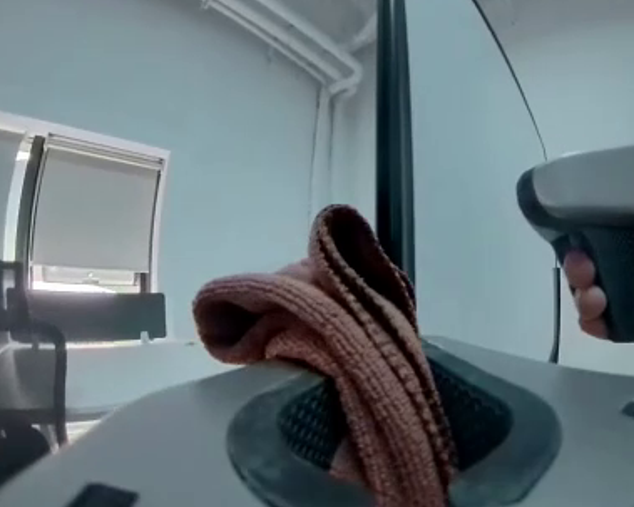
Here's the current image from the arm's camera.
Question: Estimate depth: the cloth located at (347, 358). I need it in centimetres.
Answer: 7.1 centimetres

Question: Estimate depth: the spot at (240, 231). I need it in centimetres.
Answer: 175.6 centimetres

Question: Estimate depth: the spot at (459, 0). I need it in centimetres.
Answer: 21.6 centimetres

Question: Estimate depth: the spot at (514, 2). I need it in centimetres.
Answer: 99.9 centimetres

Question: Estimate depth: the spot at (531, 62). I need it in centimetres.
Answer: 102.2 centimetres

